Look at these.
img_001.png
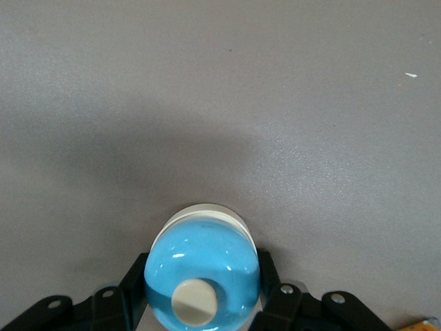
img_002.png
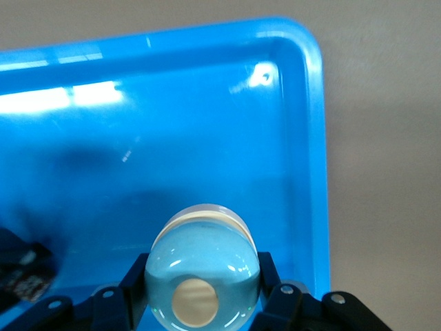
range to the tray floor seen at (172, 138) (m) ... 0.232
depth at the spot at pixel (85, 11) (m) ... 0.213
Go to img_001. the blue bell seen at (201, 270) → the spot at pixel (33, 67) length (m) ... 0.144
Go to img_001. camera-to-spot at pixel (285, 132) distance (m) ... 0.151
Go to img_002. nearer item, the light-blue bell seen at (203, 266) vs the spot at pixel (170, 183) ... light-blue bell seen at (203, 266)
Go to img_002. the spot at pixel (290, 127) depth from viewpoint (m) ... 0.223
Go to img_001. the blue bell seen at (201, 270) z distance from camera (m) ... 0.118
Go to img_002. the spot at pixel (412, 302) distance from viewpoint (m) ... 0.273
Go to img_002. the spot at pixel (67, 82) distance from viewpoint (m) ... 0.221
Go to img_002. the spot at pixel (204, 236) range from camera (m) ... 0.124
